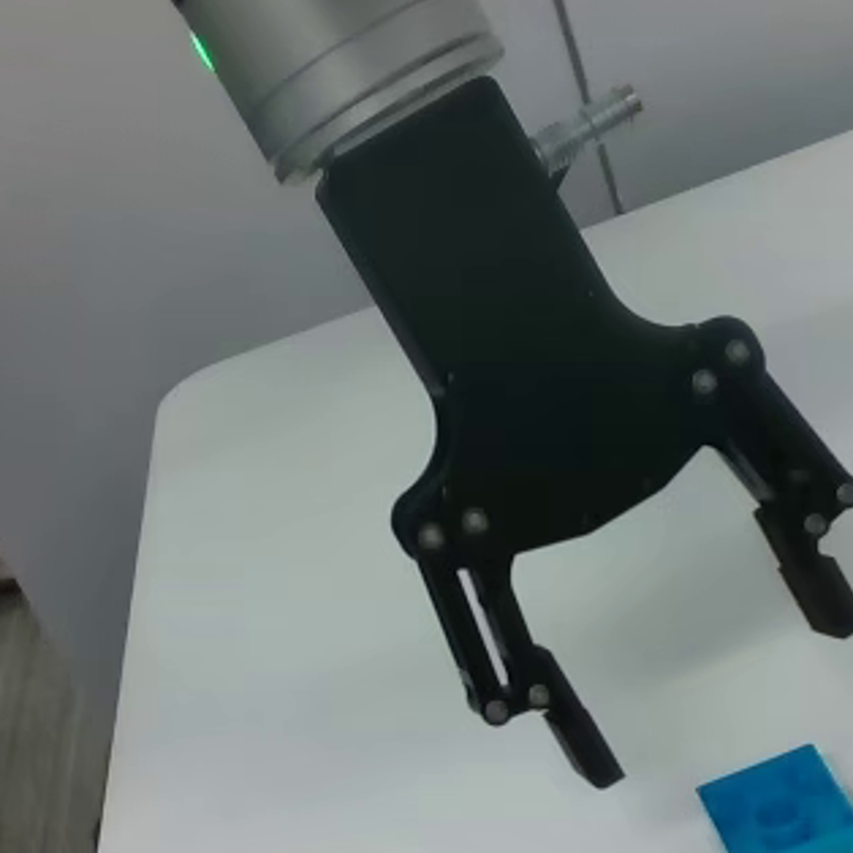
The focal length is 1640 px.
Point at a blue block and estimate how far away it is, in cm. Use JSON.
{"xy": [781, 827], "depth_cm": 39.0}
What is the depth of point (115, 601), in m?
0.929
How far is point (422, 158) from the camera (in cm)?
33.2
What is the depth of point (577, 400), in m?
0.346
